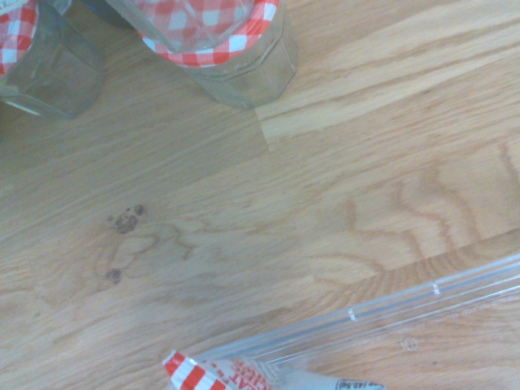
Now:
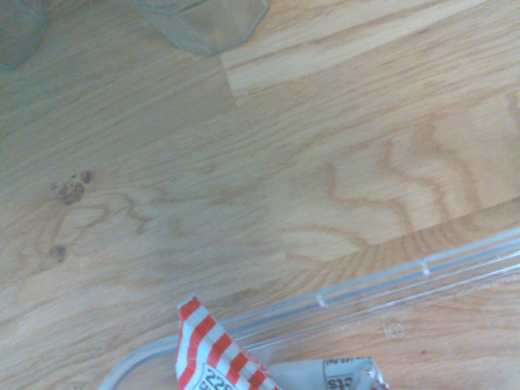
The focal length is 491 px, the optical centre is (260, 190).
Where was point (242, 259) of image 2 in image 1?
[276, 282]
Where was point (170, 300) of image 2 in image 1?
[212, 317]
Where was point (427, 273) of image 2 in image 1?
[438, 293]
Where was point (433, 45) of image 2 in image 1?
[436, 102]
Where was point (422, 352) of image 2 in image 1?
[434, 362]
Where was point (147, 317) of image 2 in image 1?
[192, 332]
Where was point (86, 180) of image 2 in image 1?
[139, 213]
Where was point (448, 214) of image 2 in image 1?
[453, 244]
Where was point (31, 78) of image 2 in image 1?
[90, 125]
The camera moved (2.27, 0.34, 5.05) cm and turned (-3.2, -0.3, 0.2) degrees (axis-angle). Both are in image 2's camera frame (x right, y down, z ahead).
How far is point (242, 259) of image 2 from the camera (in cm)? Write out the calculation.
In image 1: (276, 282)
Lens distortion: small
Without the rotation = (276, 282) rotated by (3.2, 0.3, -0.2) degrees = (279, 254)
Parallax in x = 279 - 242 = 37 px
Pixels from centre = 279 - 260 = 19 px
Depth = (focal length * move right - pixels from centre * move ahead) / parallax = (491 * 2.27 - 19 * 5.05) / 37 = (1114.57 - 95.95) / 37 = 1018.62 / 37 = 27.5 cm
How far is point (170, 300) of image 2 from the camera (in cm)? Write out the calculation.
In image 1: (212, 317)
Lens distortion: small
Without the rotation = (212, 317) rotated by (3.2, 0.3, -0.2) degrees = (216, 288)
Parallax in x = 216 - 170 = 46 px
Pixels from centre = 216 - 260 = -44 px
Depth = (focal length * move right - pixels from centre * move ahead) / parallax = (491 * 2.27 - (-44) * 5.05) / 46 = (1114.57 - (-222.2)) / 46 = 1336.77 / 46 = 29.1 cm
